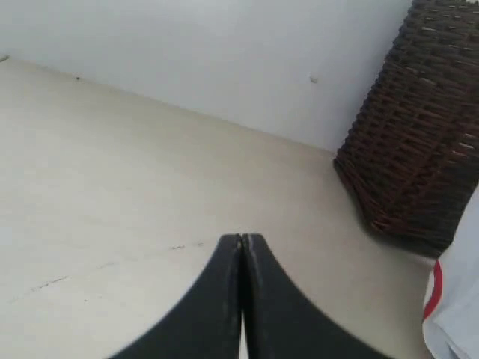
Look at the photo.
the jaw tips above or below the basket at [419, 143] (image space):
below
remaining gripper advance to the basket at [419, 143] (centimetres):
32.5
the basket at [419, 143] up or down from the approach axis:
down
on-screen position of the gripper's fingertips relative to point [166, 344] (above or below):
above
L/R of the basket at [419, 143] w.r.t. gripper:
right
